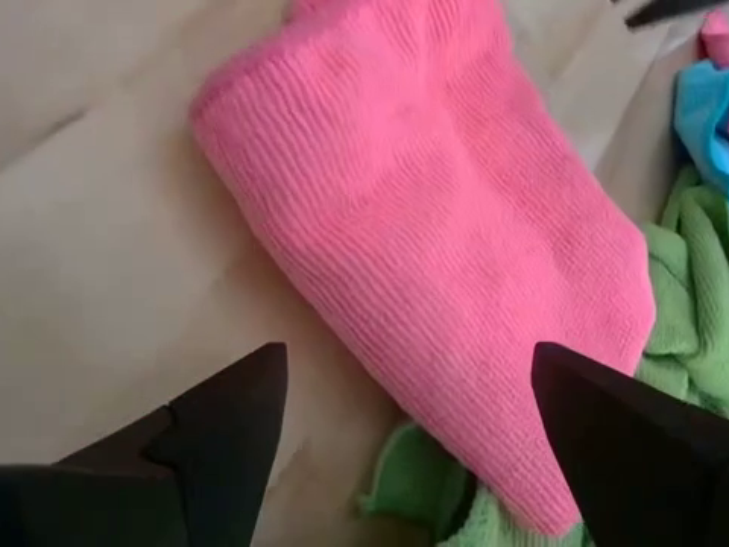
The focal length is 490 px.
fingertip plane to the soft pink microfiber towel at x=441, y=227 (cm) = 2.6
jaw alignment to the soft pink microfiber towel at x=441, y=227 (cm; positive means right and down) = [0.7, -2.4]
